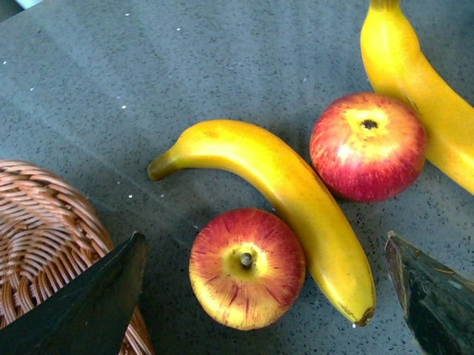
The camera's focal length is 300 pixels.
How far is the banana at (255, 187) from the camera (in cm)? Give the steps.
True span ≈ 16.4 cm
Edges: (181, 134), (371, 269)
Apparent span = sqrt((371 - 181)^2 + (269 - 134)^2) = 233 px
Depth = focal length * true span / apparent span = 300 * 16.4 / 233 = 21.1 cm
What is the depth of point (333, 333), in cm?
19.4
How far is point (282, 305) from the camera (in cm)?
15.6
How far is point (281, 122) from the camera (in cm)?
25.9
